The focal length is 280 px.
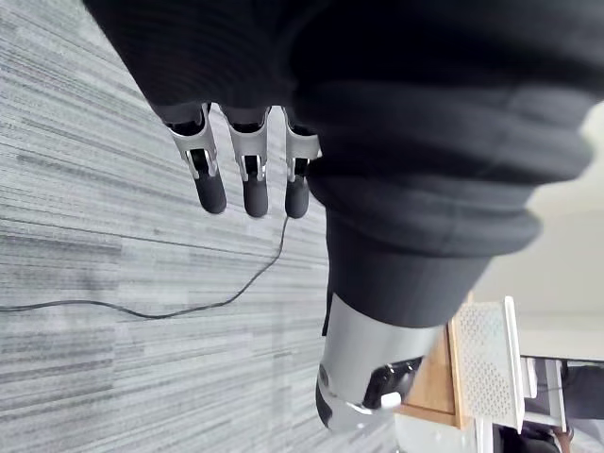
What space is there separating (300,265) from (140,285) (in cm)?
48.2

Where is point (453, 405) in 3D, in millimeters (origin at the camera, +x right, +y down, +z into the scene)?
(447, 522, 887)

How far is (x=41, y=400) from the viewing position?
451mm

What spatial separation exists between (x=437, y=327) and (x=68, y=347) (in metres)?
0.62

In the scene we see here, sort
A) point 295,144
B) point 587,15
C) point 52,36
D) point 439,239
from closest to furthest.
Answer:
point 587,15, point 439,239, point 295,144, point 52,36

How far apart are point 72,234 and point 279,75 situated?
59.8 centimetres

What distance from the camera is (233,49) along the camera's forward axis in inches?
2.63

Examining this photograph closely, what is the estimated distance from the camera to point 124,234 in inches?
22.24

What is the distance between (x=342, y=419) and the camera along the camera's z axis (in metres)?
0.14

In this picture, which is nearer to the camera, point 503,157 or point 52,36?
point 503,157

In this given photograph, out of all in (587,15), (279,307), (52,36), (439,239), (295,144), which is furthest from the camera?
(279,307)

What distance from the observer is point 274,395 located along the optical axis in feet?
2.67

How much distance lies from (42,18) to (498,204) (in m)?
0.77

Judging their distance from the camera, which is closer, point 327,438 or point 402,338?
point 402,338

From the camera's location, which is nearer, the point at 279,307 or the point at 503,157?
the point at 503,157

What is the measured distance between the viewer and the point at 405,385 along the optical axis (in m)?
0.12

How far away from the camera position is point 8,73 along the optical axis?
45.4 centimetres

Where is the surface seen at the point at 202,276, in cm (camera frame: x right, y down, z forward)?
(-25.9, 9.5, 69.1)

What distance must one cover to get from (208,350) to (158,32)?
725 mm

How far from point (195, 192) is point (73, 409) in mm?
468

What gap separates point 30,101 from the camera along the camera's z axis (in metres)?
0.47

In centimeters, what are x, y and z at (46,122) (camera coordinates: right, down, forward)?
(-45.2, -19.7, 48.8)

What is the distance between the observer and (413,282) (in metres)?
0.08
